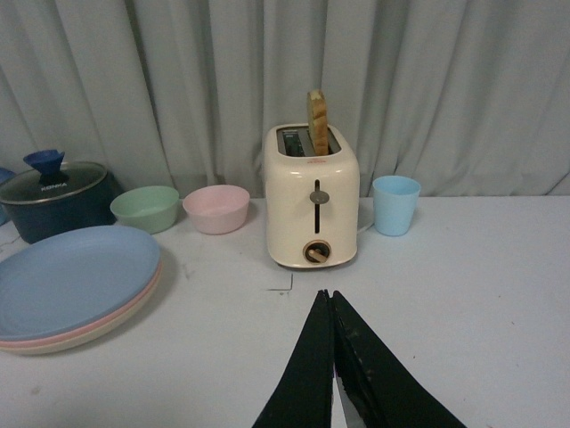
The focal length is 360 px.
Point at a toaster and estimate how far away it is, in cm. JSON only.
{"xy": [312, 191], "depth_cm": 44.7}
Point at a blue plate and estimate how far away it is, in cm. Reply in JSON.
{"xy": [77, 275], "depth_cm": 50.5}
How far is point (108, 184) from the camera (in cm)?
63.5
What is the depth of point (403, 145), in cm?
64.5
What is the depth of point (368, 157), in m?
0.661
